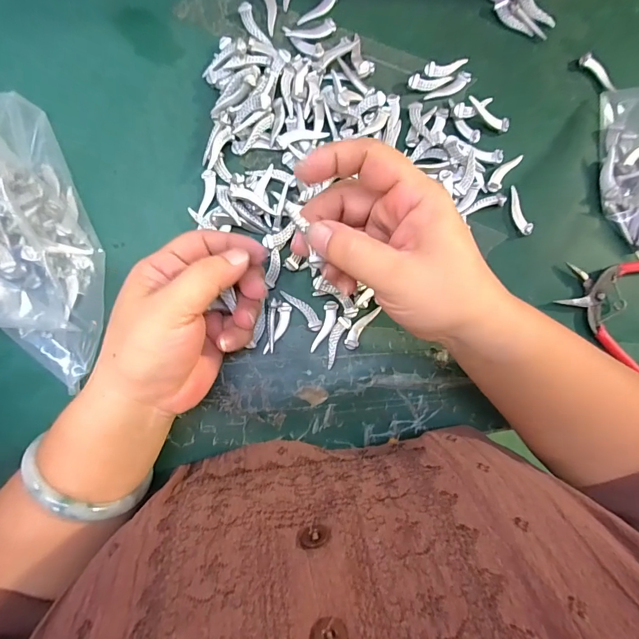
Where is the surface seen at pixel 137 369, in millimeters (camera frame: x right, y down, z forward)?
(-90, 25, 195)

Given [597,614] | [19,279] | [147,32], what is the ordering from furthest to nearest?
[147,32] → [19,279] → [597,614]

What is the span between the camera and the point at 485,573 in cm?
16.1

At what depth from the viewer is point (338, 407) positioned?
0.28 m

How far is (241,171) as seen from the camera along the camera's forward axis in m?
0.29

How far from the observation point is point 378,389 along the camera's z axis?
287 mm

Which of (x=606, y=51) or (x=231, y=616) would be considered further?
(x=606, y=51)

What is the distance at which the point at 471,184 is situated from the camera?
0.29 meters

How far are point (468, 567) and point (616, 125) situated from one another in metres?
0.34

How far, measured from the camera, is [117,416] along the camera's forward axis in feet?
0.66

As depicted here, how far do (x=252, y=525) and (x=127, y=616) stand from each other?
56 millimetres

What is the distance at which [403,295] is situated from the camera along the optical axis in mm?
190

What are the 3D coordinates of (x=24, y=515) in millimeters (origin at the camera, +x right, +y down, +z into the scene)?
(-156, 104, 207)

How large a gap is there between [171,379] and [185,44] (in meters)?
0.26

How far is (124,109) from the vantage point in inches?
11.45

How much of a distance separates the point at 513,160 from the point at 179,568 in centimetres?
34.1

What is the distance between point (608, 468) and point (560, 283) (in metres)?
0.14

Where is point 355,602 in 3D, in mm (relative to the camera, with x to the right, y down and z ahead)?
(14, 114, 157)

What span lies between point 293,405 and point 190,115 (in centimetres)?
23.0

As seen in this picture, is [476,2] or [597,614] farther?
[476,2]

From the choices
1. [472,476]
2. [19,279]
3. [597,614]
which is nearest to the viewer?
[597,614]

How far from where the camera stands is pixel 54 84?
29.0 cm
